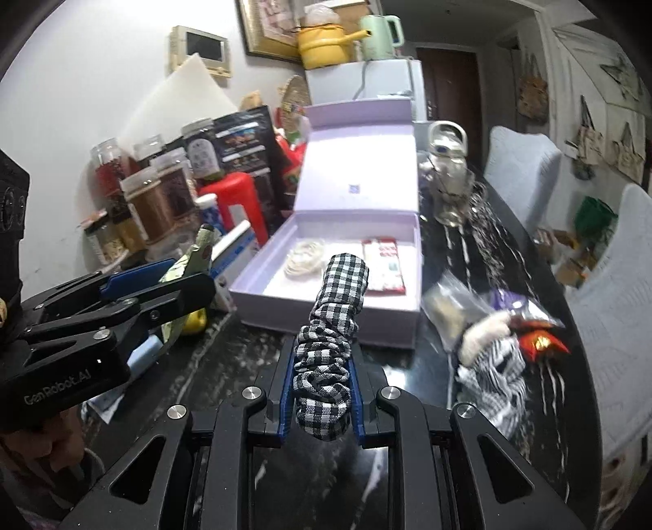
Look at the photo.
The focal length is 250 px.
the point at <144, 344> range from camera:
0.276 meters
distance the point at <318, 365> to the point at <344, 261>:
0.060 meters
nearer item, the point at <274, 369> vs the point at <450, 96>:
the point at <274, 369>
